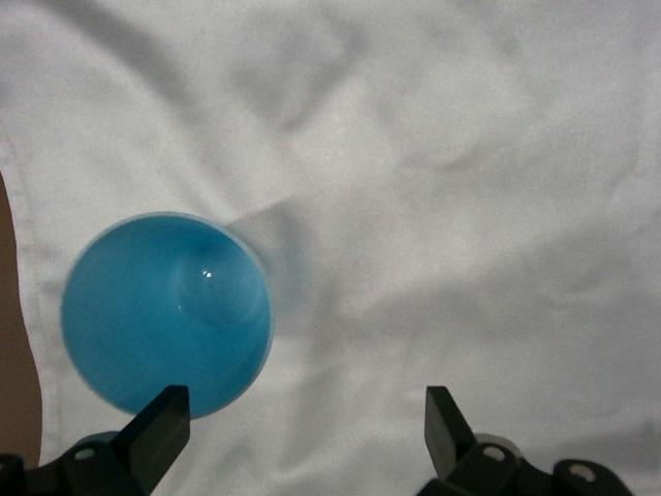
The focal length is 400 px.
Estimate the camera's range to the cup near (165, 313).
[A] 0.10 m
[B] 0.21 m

[B]

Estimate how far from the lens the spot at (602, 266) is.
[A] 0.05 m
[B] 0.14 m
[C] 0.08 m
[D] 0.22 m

[D]

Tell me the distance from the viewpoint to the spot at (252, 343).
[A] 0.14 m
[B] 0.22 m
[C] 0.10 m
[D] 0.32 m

[B]

